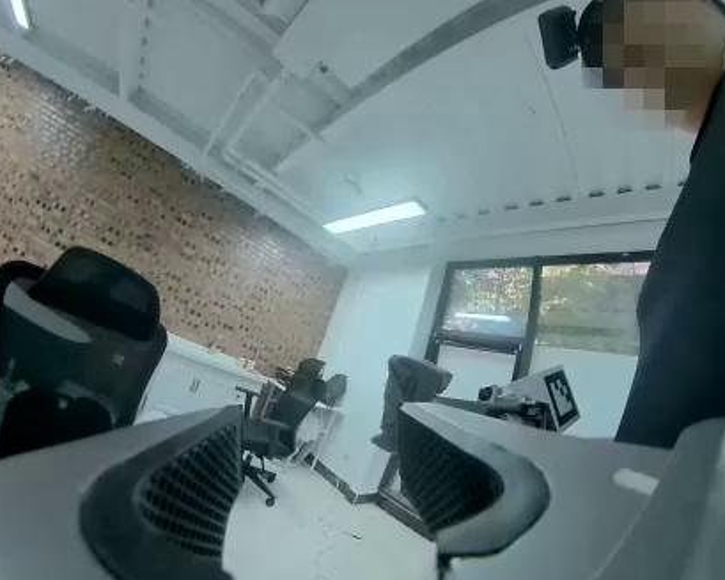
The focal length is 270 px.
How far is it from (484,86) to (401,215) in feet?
3.853

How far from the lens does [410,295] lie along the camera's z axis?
3.076 metres

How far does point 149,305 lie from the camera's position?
0.627m

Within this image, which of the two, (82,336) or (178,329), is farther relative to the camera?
(178,329)

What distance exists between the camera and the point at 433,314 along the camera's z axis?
9.872 ft

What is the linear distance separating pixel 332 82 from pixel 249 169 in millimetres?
1341

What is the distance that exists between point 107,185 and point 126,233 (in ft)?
1.809

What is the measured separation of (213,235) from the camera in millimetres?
2671

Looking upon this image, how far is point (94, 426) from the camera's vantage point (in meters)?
0.498

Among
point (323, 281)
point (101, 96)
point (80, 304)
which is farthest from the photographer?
point (323, 281)

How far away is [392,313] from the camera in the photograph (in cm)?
312.7

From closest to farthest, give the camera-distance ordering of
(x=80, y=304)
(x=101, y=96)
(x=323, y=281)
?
1. (x=80, y=304)
2. (x=101, y=96)
3. (x=323, y=281)

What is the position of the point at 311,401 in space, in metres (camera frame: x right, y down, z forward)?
(-0.404, 0.920, 2.076)

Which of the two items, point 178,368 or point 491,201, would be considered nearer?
point 178,368

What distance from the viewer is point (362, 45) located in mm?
1109

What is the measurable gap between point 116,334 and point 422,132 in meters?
2.291

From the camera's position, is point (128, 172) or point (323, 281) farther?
point (323, 281)

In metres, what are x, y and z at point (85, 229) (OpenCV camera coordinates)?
(-2.611, -0.569, 1.728)

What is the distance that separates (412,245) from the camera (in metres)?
3.322

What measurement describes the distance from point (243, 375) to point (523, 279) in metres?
2.989

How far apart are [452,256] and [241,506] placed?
3201mm

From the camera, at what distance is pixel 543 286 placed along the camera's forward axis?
2448 millimetres

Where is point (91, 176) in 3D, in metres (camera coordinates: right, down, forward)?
(-2.631, -1.125, 1.715)
